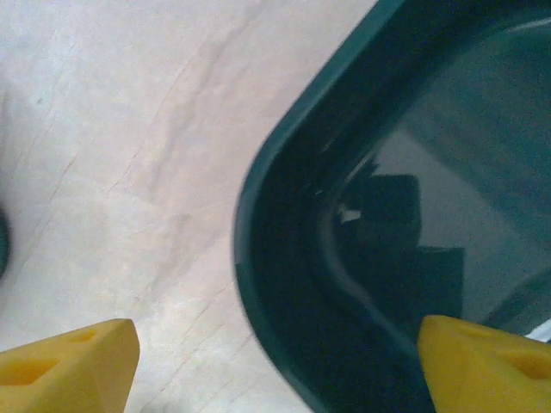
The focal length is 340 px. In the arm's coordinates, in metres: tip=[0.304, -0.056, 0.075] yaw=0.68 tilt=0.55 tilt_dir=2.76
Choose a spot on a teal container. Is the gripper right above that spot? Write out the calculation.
Teal container: pixel (394, 206)
Going straight down, the gripper lands at: (313, 289)
Offset right in the image ≈ 0.034 m
Offset up in the image ≈ 0.036 m
Image right, in the arm's axes = (cos(yaw), sin(yaw)) = (cos(0.68), sin(0.68)) = (0.778, 0.629)
Image up, in the arm's axes = (-sin(yaw), cos(yaw)) = (-0.629, 0.778)
Move = offset right × image right + offset up × image up = 0.034 × (0.778, 0.629) + 0.036 × (-0.629, 0.778) = (0.004, 0.049) m
New position = tip + move = (0.304, -0.056) + (0.004, 0.049) = (0.308, -0.007) m
Distance to move = √(0.004² + 0.049²) = 0.049 m
Lined up (within 0.02 m)? 0.049 ≥ 0.02, so no
